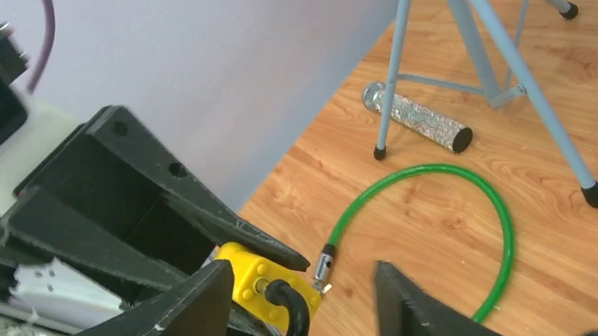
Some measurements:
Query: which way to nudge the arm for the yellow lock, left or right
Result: Left
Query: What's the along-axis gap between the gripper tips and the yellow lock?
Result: 1.4 centimeters
